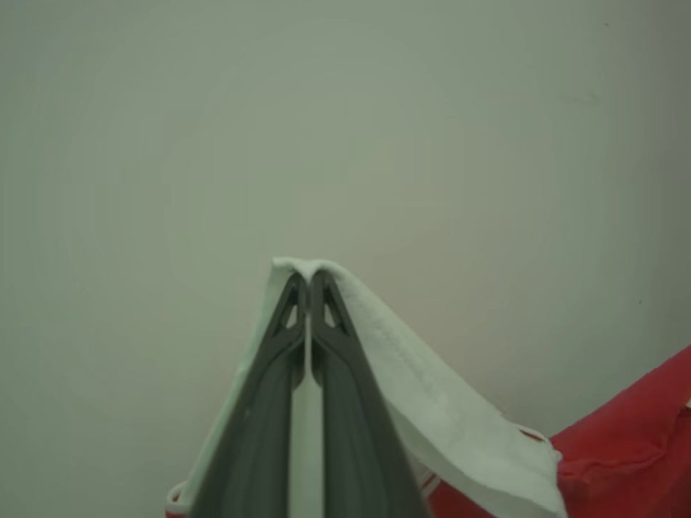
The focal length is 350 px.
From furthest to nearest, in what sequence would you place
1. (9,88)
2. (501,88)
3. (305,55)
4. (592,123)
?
(592,123)
(501,88)
(305,55)
(9,88)

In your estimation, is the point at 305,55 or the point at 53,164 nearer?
the point at 53,164

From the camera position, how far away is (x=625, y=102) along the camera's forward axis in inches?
22.55

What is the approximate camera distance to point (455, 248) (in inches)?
17.27

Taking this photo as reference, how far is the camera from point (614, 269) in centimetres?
62.8

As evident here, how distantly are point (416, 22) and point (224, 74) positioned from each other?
0.833 feet

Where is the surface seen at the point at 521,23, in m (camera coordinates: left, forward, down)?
(-0.239, 0.490, -0.321)

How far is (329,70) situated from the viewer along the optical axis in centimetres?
39.0

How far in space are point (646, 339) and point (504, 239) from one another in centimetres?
39.1

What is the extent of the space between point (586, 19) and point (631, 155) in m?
0.22

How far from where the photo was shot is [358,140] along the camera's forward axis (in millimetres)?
380

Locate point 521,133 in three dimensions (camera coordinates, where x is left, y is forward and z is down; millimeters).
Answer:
(-237, 502, -171)

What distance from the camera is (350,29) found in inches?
15.69

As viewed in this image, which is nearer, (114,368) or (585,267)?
(114,368)

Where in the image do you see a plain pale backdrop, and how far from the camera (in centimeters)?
(58, 180), 24.5 centimeters

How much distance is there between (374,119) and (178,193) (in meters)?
0.24

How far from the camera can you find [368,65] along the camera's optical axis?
16.15 inches

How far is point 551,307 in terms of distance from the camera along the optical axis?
560 mm
